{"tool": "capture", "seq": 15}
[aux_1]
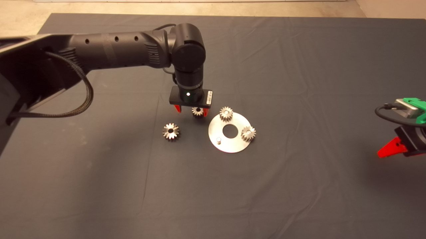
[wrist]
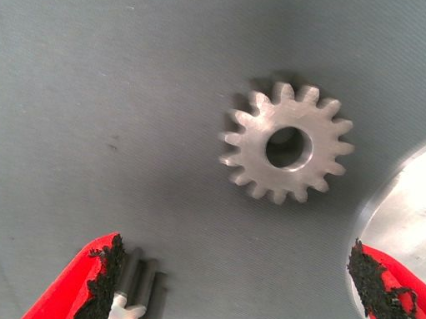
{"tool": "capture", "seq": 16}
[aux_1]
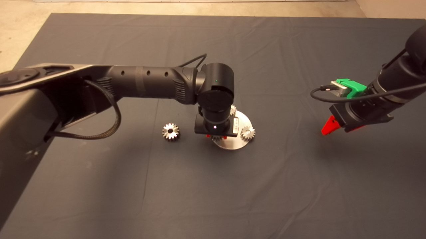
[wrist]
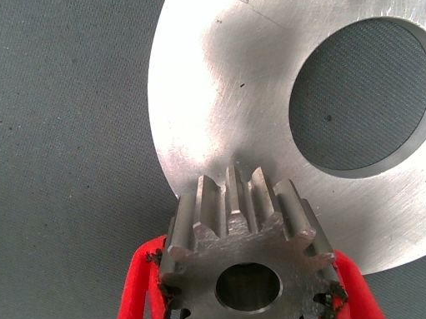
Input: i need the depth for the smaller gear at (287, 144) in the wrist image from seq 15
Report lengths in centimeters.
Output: Estimated at 12.4 cm.
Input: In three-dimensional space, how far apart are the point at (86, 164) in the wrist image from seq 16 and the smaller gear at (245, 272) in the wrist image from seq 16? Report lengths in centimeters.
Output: I get 6.7 cm.
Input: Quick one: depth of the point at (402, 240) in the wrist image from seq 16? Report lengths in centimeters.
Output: I'd estimate 12.6 cm.
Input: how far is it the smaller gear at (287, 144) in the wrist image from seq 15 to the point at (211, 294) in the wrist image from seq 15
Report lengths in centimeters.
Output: Somewhere around 9.3 cm.
